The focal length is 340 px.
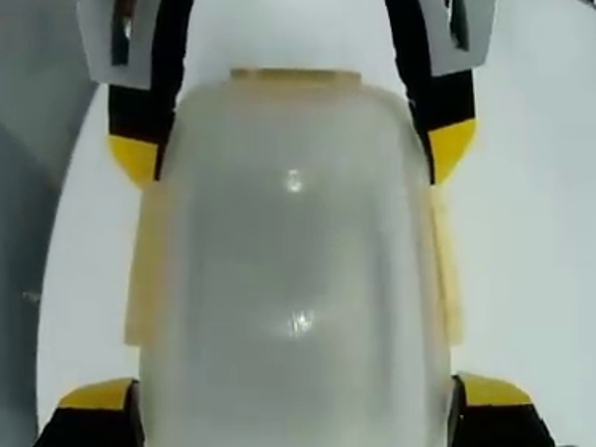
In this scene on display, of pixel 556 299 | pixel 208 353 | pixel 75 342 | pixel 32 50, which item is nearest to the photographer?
pixel 208 353

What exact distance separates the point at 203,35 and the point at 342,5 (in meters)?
0.139

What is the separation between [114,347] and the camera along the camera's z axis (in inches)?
6.42

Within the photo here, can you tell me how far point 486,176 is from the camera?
0.711 feet

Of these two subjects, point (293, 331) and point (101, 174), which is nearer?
point (293, 331)

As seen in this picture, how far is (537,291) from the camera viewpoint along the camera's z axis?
0.612 ft

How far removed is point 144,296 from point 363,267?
102mm

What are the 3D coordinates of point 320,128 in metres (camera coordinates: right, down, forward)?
(0.012, -0.050, 0.175)

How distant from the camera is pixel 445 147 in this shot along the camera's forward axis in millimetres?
121

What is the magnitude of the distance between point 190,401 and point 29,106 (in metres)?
0.261

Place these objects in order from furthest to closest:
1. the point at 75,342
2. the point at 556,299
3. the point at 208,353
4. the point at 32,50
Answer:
1. the point at 32,50
2. the point at 556,299
3. the point at 75,342
4. the point at 208,353

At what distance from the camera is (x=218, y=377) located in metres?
0.137

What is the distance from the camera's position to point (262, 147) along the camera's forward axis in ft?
0.564

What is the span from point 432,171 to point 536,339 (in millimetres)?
147

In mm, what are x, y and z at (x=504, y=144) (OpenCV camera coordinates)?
(165, -63, 230)

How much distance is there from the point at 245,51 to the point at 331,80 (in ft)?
0.359

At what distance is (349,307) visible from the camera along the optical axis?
0.150 meters

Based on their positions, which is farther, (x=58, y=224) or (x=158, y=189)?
(x=58, y=224)

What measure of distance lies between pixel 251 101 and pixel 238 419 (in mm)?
160

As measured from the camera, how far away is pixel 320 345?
14.4cm

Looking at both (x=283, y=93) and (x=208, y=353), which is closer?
(x=208, y=353)

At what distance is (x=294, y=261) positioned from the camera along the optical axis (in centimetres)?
15.8

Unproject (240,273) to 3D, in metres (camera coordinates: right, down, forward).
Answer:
(-0.027, 0.023, 0.155)
